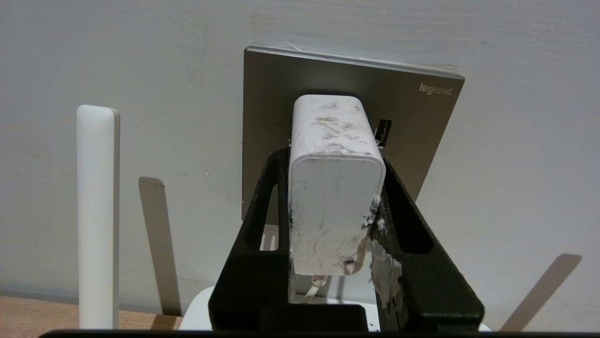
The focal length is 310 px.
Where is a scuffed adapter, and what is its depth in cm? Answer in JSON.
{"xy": [335, 188], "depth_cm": 10.0}
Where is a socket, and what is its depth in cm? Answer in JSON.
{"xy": [417, 136], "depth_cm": 13.7}
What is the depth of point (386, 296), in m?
0.085
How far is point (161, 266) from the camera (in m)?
0.202
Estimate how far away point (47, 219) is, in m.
0.186
